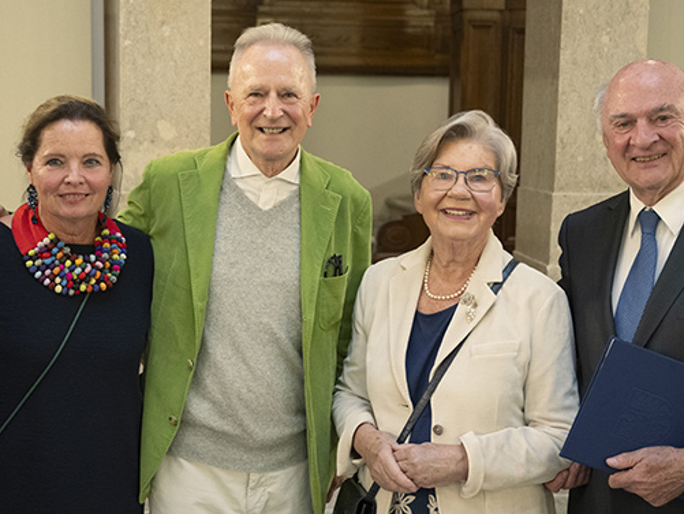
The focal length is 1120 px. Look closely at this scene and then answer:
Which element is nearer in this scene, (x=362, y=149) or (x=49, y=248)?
(x=49, y=248)

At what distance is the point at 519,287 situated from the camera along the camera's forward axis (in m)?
2.48

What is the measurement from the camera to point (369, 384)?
99.9 inches

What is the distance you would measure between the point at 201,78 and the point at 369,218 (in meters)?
1.61

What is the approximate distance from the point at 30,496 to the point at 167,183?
0.83 m

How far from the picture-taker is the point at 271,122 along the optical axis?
2.65 m

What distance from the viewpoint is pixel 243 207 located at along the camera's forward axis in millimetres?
2710

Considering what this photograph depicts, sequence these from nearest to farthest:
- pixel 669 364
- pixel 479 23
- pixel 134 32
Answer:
pixel 669 364 → pixel 134 32 → pixel 479 23

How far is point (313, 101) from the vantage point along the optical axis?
2.75m

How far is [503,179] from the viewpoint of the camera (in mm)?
2515

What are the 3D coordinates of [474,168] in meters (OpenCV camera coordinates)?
(0.29, -0.19, 2.47)

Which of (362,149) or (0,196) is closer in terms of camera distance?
(0,196)

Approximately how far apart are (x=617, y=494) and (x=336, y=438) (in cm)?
69

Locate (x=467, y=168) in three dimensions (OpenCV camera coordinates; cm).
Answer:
(27, -19, 247)

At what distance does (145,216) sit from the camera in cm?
281

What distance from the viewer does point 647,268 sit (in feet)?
7.93

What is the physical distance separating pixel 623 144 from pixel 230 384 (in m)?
1.03

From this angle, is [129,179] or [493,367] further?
[129,179]

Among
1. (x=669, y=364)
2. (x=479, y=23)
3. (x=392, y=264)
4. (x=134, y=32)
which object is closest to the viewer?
(x=669, y=364)

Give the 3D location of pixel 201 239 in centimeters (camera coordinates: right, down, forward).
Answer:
(-33, -4, 263)

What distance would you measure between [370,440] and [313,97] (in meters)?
0.85

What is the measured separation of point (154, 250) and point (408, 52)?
17.5ft

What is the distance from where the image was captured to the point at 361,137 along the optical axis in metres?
7.78
